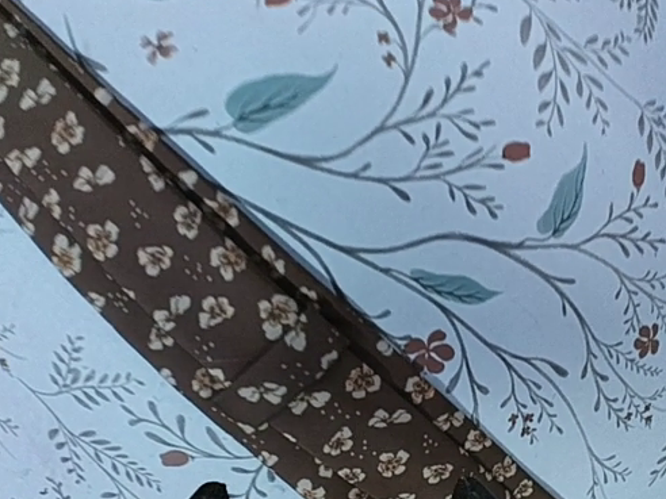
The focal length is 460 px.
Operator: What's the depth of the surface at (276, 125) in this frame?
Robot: 12.7 cm
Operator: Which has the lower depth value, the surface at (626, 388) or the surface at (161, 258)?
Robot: the surface at (161, 258)
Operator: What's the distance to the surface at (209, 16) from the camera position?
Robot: 12.1 cm
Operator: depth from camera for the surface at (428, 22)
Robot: 12.4 cm
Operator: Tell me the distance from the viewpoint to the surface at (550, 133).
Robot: 13.2 cm
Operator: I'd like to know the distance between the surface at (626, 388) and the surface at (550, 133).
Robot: 10.3 cm
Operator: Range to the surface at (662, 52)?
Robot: 12.9 cm
